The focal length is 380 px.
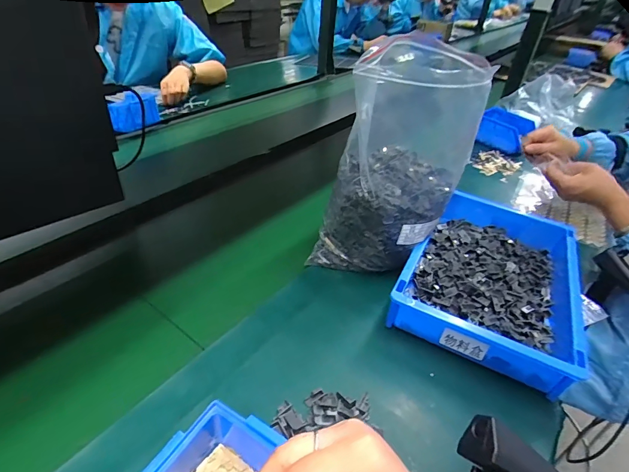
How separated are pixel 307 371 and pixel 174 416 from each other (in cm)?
14.6

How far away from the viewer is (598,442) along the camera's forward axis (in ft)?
3.679

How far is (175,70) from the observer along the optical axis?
46.64 inches

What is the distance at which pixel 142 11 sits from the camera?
4.069 ft

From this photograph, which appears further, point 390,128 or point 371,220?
point 390,128

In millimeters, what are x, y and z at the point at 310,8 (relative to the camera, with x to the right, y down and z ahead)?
(-24, -1239, 2050)

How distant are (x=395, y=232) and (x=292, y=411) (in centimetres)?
24.9

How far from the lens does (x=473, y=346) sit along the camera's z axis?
43.4 centimetres

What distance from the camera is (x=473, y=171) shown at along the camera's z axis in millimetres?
896

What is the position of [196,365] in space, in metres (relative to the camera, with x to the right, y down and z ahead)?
(-0.129, 0.141, 0.412)

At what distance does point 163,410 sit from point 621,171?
3.179 ft

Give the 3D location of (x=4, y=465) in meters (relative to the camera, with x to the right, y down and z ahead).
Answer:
(-0.300, 0.222, 0.365)

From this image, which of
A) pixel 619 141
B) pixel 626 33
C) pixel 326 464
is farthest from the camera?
pixel 626 33

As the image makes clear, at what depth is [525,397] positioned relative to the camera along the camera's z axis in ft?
1.403

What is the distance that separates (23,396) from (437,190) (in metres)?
0.535

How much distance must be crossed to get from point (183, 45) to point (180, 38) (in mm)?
23

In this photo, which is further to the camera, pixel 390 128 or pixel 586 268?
pixel 586 268

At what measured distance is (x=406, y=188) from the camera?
1.625 feet

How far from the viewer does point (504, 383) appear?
0.435 metres

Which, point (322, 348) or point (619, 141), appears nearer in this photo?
point (322, 348)

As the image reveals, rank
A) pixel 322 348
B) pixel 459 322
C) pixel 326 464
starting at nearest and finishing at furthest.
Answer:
pixel 326 464
pixel 459 322
pixel 322 348

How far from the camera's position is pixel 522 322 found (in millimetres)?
488

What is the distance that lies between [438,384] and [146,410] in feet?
1.037
